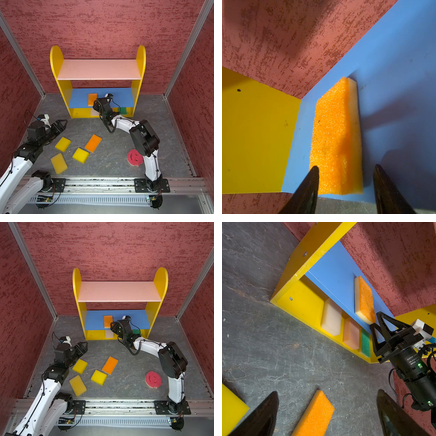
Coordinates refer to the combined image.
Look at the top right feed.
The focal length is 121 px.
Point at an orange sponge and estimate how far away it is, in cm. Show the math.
Position in the image: (334, 133)
Edge pixels: (333, 86), (336, 194)
Size in pixels = sqrt((336 - 333)^2 + (194 - 86)^2) = 108 px
Physical size ≈ 11.1 cm
Depth = focal length * physical size / size in pixels = 121 * 11.1 / 108 = 12.4 cm
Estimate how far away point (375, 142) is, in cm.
10.9
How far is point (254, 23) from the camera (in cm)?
27.7
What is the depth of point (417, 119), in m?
0.087
